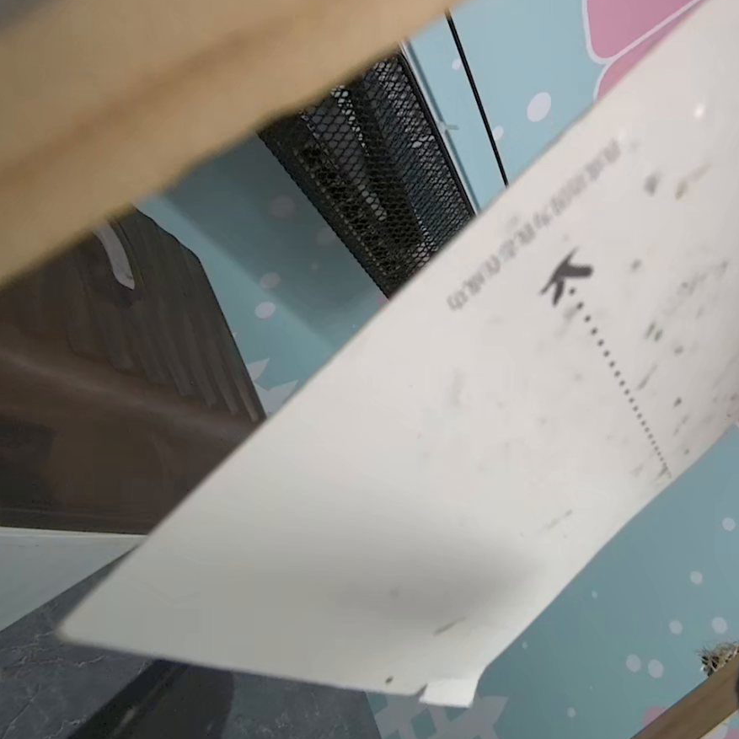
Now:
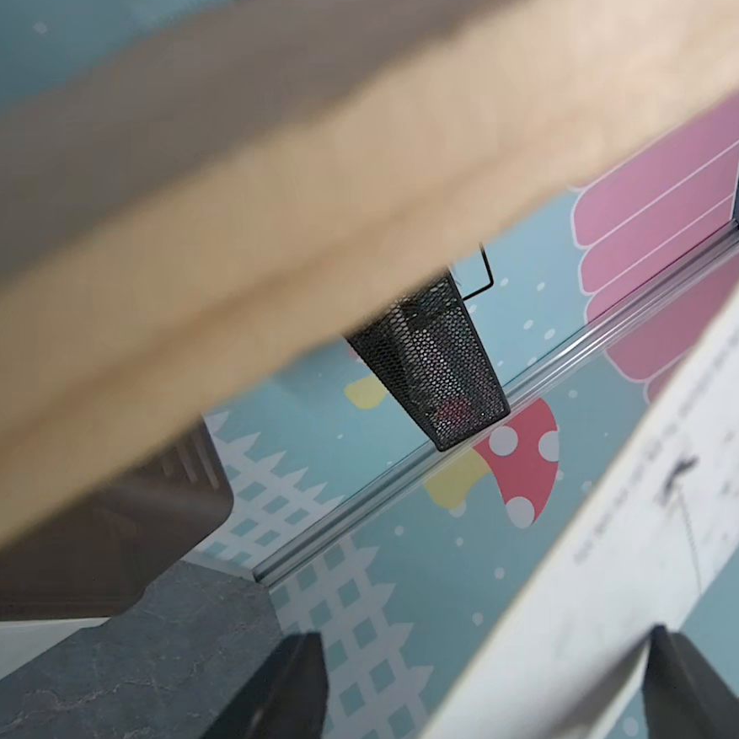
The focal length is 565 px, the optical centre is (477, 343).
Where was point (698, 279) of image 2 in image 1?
hidden
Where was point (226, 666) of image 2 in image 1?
hidden
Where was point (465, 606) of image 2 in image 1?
hidden
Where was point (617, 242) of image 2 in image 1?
hidden
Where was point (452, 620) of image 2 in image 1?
hidden
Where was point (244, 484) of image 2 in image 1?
hidden
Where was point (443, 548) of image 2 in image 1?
hidden
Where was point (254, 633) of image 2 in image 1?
hidden
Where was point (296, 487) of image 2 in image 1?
hidden
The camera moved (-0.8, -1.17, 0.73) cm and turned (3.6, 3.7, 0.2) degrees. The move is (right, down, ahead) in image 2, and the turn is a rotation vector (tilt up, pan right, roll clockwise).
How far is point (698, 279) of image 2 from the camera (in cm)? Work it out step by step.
In image 1: hidden, so can't triangulate
Depth by eye: about 94.4 cm
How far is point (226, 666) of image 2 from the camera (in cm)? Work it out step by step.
In image 1: hidden, so can't triangulate
Depth by eye: about 63.6 cm
